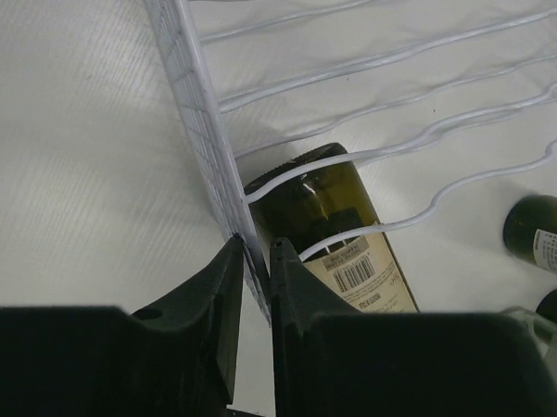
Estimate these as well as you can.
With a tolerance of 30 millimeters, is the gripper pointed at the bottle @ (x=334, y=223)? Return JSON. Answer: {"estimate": false}
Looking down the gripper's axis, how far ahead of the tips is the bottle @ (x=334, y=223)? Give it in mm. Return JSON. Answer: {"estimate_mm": 43}
